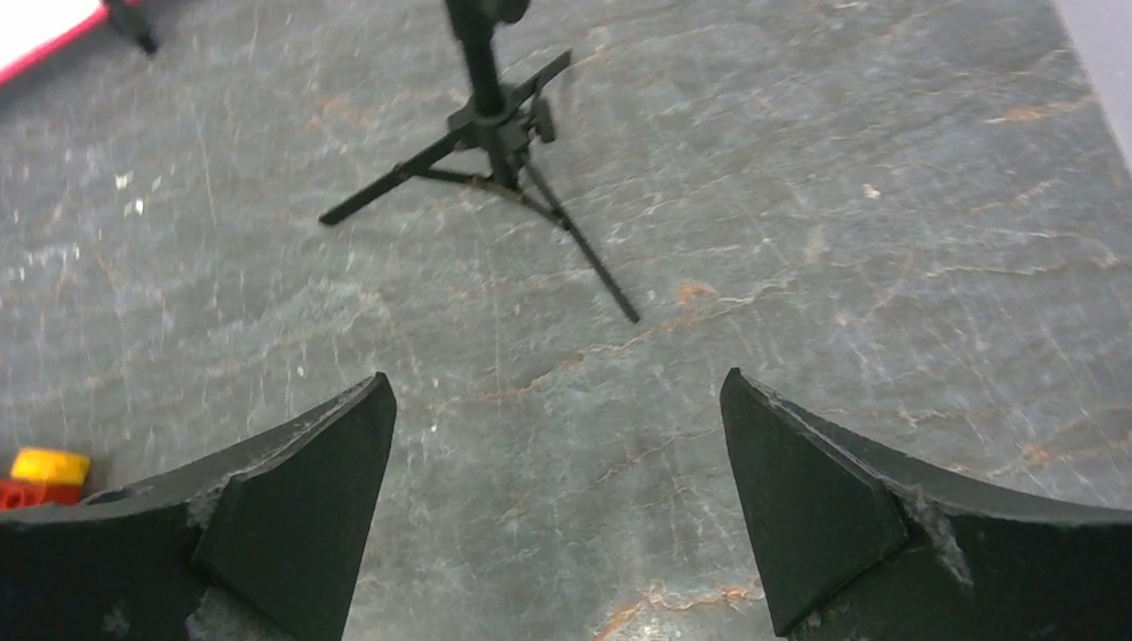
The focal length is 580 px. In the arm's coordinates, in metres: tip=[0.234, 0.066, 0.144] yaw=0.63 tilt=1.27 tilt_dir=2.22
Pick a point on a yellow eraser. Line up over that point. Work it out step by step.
Yellow eraser: pixel (44, 466)
Where the gripper would land: (571, 466)
Gap right in the picture ≈ -0.244 m
Gap up in the picture ≈ -0.004 m
Picture right, in the arm's axes = (cos(yaw), sin(yaw)) = (cos(0.63), sin(0.63)) = (0.808, 0.589)
Picture up, in the arm's axes = (-sin(yaw), cos(yaw)) = (-0.589, 0.808)
Move = gap right × picture right + gap up × picture up = -0.244 × (0.808, 0.589) + (-0.004) × (-0.589, 0.808) = (-0.195, -0.147) m
Goal = tip + move = (0.234, 0.066) + (-0.195, -0.147) = (0.039, -0.081) m
Distance to move = √((-0.195)² + (-0.147)²) = 0.244 m
Lined up before moving (within 0.02 m)? 0.244 ≥ 0.02, so no
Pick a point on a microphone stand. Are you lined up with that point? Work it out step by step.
Microphone stand: pixel (497, 126)
Where the gripper would land: (571, 466)
Gap right in the picture ≈ -0.033 m
Gap up in the picture ≈ 0.144 m
Picture right, in the arm's axes = (cos(yaw), sin(yaw)) = (cos(0.63), sin(0.63)) = (0.808, 0.589)
Picture up, in the arm's axes = (-sin(yaw), cos(yaw)) = (-0.589, 0.808)
Move = gap right × picture right + gap up × picture up = -0.033 × (0.808, 0.589) + 0.144 × (-0.589, 0.808) = (-0.111, 0.097) m
Goal = tip + move = (0.234, 0.066) + (-0.111, 0.097) = (0.123, 0.163) m
Distance to move = √((-0.111)² + 0.097²) = 0.147 m
Lined up (within 0.02 m)? 0.147 ≥ 0.02, so no
